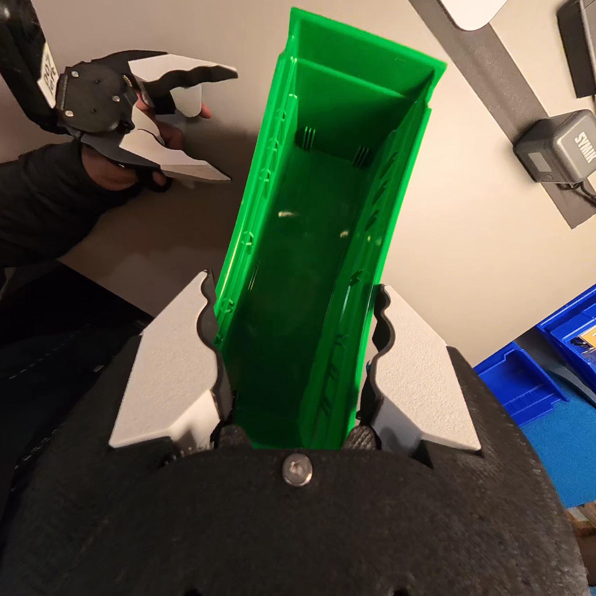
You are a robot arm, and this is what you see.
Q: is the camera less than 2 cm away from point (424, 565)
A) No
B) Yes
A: A
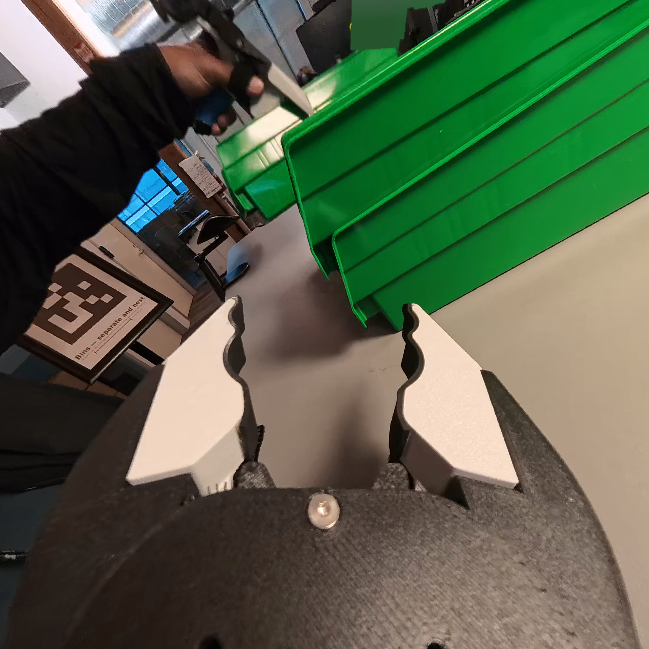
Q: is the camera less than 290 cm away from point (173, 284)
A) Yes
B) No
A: B
